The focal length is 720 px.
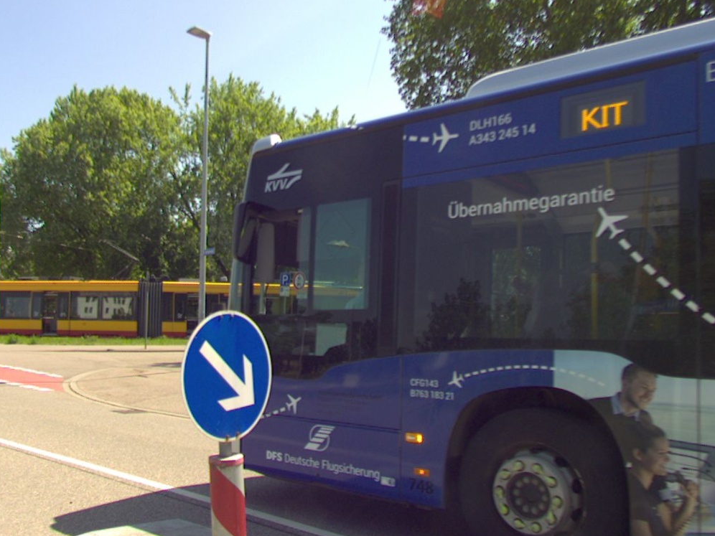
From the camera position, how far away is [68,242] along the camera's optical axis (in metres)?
53.7

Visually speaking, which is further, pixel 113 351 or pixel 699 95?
pixel 113 351

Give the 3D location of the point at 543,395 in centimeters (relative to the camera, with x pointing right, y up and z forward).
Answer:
(101, -69, 411)

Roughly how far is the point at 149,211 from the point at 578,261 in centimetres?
5087

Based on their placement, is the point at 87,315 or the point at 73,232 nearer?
the point at 87,315

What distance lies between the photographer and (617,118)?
13.4ft

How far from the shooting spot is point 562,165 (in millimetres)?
4283

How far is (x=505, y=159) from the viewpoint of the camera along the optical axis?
14.4ft

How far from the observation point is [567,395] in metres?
4.04

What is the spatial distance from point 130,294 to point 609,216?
118 feet

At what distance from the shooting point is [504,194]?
4.43m

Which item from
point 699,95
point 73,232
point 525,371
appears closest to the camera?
point 699,95

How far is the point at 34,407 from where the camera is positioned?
37.7 feet

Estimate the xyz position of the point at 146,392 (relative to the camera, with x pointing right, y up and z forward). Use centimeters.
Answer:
(-424, -242, 1390)

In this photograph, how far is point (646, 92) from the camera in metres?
4.03

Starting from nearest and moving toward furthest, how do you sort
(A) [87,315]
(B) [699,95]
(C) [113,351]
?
1. (B) [699,95]
2. (C) [113,351]
3. (A) [87,315]

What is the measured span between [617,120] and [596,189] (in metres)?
0.37

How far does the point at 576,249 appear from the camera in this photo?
4123 mm

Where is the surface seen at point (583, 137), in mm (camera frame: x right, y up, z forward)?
(1223, 693, 4149)

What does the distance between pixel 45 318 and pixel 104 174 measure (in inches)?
562

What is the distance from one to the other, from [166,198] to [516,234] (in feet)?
161

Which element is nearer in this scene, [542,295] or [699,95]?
[699,95]

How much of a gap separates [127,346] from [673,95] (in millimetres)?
30973
